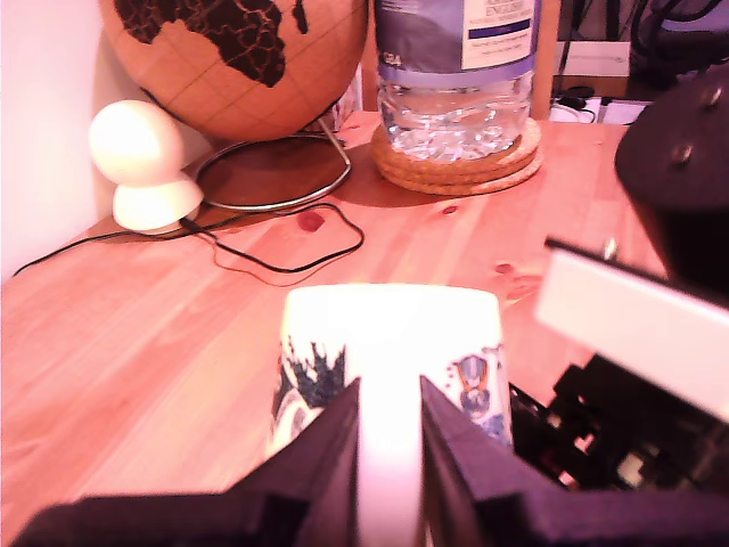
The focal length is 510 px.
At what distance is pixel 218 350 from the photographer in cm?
37.3

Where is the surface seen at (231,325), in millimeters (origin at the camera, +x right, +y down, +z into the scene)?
(-111, 32, 393)

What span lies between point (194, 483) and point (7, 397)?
0.167 metres

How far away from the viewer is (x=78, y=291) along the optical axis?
1.466 ft

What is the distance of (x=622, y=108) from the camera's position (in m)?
2.191

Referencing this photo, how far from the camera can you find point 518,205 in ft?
1.658

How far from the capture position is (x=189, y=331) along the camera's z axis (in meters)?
0.392

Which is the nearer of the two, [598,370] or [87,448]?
[598,370]

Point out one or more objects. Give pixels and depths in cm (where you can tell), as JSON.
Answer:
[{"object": "white lamp", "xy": [144, 160], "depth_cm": 46.7}, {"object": "cup", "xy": [393, 335]}, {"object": "globe", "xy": [238, 56], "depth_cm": 42.6}, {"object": "black cable", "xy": [294, 270]}, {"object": "water bottle", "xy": [456, 67]}]

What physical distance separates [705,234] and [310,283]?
12.65 inches

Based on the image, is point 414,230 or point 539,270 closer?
point 539,270

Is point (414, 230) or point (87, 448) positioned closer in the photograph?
point (87, 448)

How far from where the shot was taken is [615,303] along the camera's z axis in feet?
0.447

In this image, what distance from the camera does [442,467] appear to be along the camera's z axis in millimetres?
96

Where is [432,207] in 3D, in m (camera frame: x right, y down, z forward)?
(0.055, -0.076, 0.515)

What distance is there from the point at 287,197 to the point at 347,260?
144mm

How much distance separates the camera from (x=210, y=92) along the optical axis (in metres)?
0.450

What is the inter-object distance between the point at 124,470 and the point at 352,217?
0.993 ft
